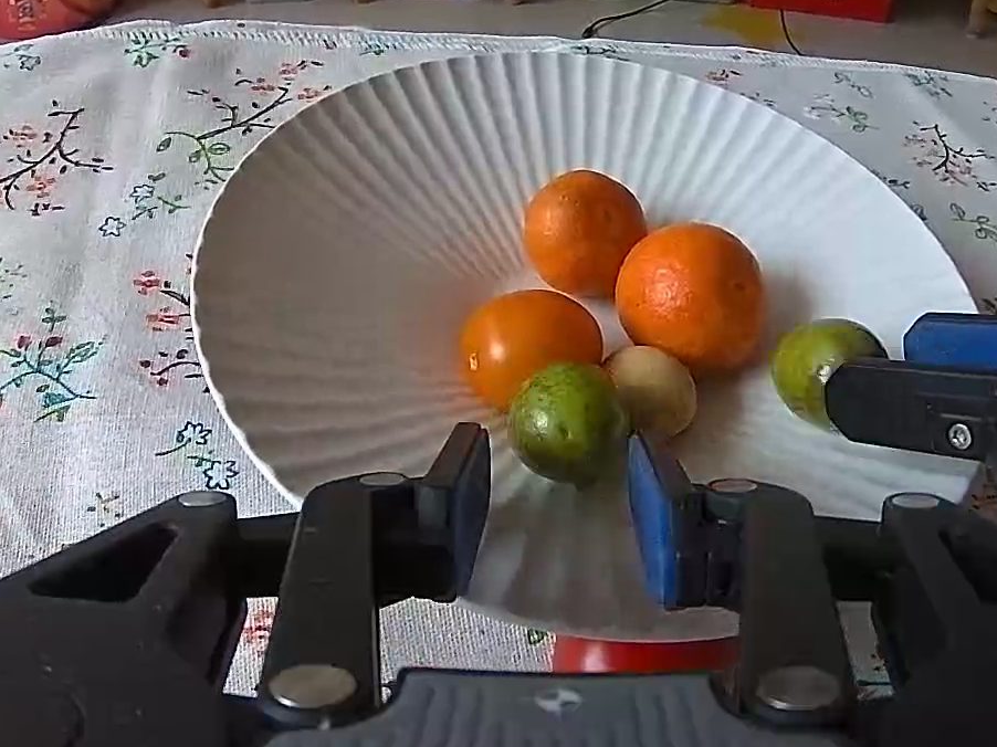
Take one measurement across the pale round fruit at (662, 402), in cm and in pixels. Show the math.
True size ≈ 2.3 cm
Edges: (636, 346), (677, 434)
Apparent size = √((677 − 636)² + (434 − 346)²) = 97 px
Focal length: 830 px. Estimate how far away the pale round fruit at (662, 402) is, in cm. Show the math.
Distance from the camera = focal length × true size / apparent size = 830 × 2.3 / 97 = 19.7 cm
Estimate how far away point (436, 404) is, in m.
0.19
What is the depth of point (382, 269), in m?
0.22
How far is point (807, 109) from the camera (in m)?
0.37
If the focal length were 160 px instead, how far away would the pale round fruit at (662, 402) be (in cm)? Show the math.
Distance from the camera = focal length × true size / apparent size = 160 × 2.3 / 97 = 3.8 cm
